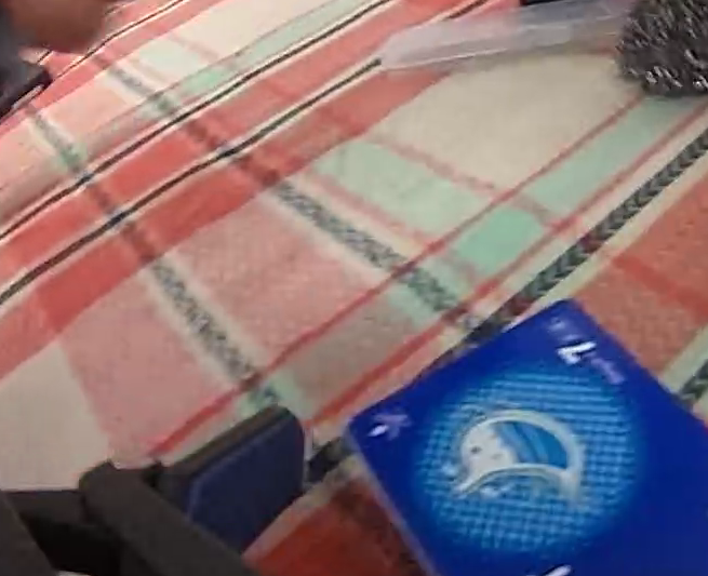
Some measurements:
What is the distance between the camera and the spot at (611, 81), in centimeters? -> 26.0 cm
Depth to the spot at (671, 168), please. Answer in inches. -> 8.5 in
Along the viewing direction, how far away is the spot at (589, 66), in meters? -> 0.271 m
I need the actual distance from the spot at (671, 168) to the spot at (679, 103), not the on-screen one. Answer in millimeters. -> 37 mm
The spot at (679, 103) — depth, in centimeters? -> 23.8 cm
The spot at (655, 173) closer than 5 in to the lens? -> No
